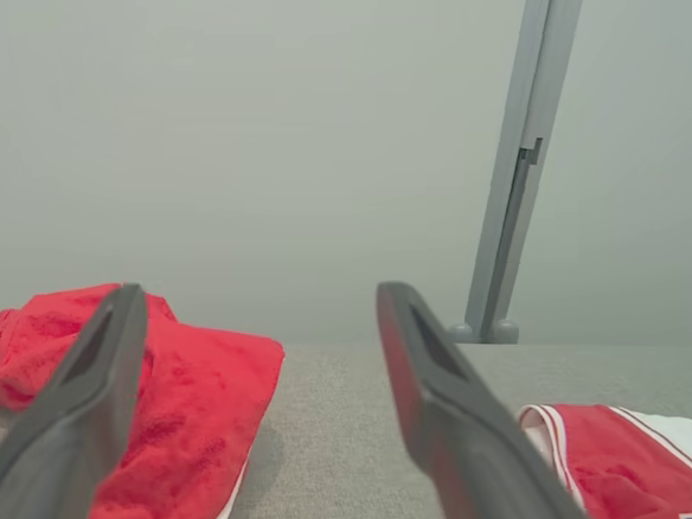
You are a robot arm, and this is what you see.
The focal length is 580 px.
is the camera less than 10 inches away from pixel (538, 84)
(yes/no)
=> No.
From where this photo was taken, how far away is pixel (90, 13)? Tell me briefly.
=> The depth is 24.2 inches.
Is pixel (104, 18) more in the foreground than pixel (94, 372)? (yes/no)
=> No.
does pixel (138, 503) sit closer to the lens than pixel (366, 87) does
(yes/no)
=> Yes.
Pixel (538, 84) is how far from pixel (90, 13)? Tell me briefly.
=> Looks like 21.2 inches.
